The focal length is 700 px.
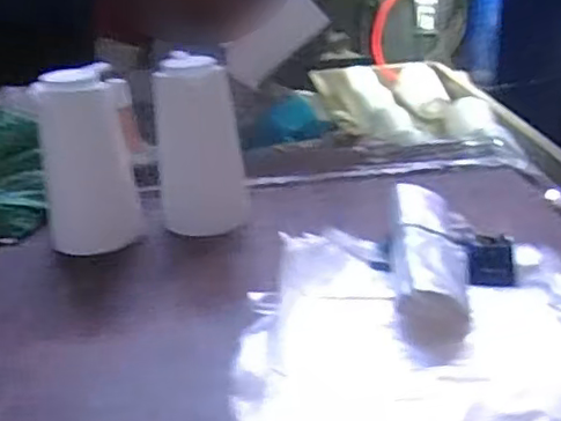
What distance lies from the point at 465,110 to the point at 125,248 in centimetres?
125.7

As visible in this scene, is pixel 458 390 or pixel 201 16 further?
pixel 201 16

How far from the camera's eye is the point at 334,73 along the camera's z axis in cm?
224.0

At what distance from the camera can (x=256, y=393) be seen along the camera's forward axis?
0.656 m

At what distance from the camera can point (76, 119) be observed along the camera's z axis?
95.5 centimetres

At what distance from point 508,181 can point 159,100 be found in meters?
0.583

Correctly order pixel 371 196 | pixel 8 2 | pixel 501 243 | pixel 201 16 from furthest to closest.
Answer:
1. pixel 8 2
2. pixel 201 16
3. pixel 371 196
4. pixel 501 243

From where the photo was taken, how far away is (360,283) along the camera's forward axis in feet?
2.675

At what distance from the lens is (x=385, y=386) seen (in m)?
0.678

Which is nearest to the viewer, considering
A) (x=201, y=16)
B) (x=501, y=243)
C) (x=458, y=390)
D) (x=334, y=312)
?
(x=458, y=390)

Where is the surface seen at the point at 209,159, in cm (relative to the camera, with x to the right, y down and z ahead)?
(-10.1, -7.4, 101.6)

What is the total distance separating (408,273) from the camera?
74.2 centimetres

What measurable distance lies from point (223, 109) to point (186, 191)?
0.131 meters

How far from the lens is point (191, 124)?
39.48 inches

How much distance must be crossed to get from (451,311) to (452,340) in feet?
0.097

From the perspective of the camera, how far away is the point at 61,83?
0.945 meters

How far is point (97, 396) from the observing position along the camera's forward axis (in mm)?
709

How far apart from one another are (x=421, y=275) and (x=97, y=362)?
14.18 inches

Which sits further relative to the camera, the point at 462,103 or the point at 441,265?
the point at 462,103

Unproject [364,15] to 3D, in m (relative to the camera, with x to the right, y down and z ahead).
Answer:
(0.298, -0.687, 2.469)

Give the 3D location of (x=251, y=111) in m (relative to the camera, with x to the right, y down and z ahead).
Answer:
(-0.073, -0.252, 1.794)

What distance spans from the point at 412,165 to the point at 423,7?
149.7 centimetres
